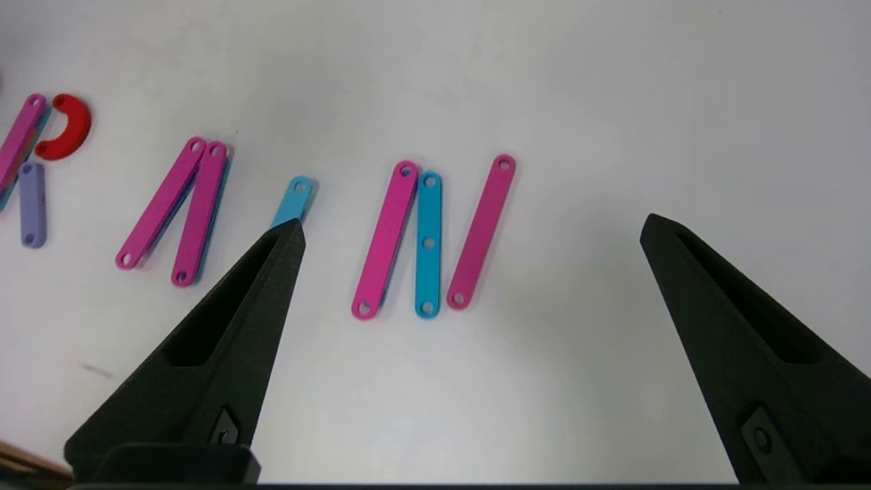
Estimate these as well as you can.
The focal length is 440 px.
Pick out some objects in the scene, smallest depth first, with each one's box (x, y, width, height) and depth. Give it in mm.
blue plastic strip: [415, 172, 27, 147], 331 mm
pink plastic strip: [446, 154, 70, 156], 338 mm
pink plastic strip: [351, 161, 67, 159], 349 mm
blue plastic strip: [270, 176, 45, 52], 360 mm
pink plastic strip: [171, 142, 56, 145], 375 mm
pink plastic strip: [116, 137, 90, 133], 376 mm
blue plastic strip: [18, 161, 29, 87], 411 mm
red curved plastic piece: [35, 94, 56, 67], 416 mm
pink plastic strip: [0, 94, 46, 99], 419 mm

